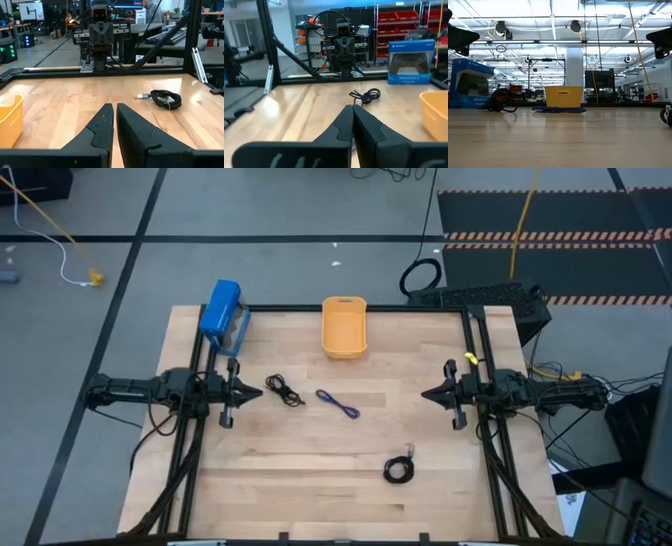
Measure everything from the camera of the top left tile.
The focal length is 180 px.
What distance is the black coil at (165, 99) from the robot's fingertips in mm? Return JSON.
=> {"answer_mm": 435}
